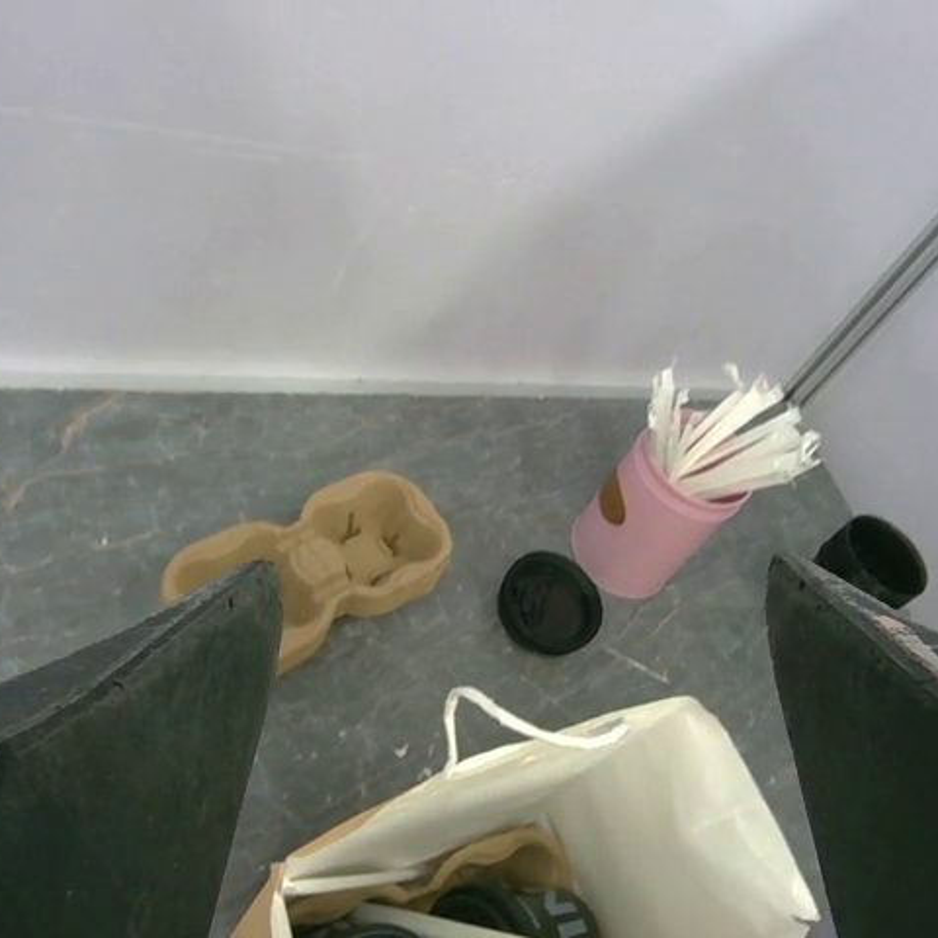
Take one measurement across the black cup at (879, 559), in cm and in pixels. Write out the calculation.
True span ≈ 9.7 cm
Endpoints: (835, 533), (924, 585)
Apparent span = √((924 - 835)² + (585 - 533)²) = 103 px
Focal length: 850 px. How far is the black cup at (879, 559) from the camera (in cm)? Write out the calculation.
Distance = focal length × true span / apparent span = 850 × 9.7 / 103 = 80.0 cm
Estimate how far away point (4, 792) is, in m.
0.071
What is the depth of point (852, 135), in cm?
79.3
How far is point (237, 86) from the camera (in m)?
0.581
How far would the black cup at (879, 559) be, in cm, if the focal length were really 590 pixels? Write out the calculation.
Distance = focal length × true span / apparent span = 590 × 9.7 / 103 = 55.6 cm
